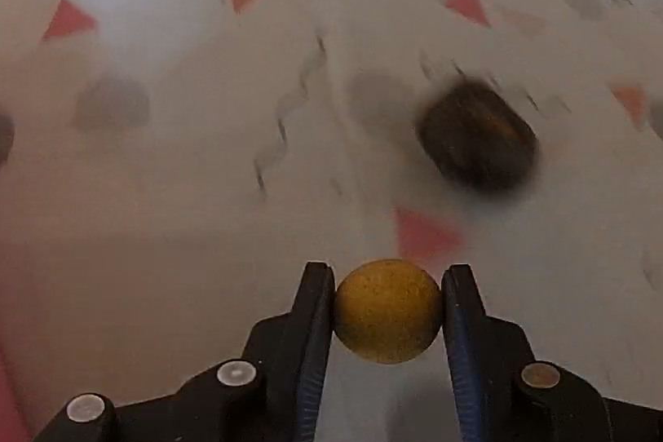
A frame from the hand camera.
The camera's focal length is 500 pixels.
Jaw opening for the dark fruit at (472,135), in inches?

1.6 inches

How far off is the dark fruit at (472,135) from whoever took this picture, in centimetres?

16.3 centimetres

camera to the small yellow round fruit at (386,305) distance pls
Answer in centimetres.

10.0 centimetres

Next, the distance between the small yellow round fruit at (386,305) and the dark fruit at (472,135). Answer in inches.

3.1 inches

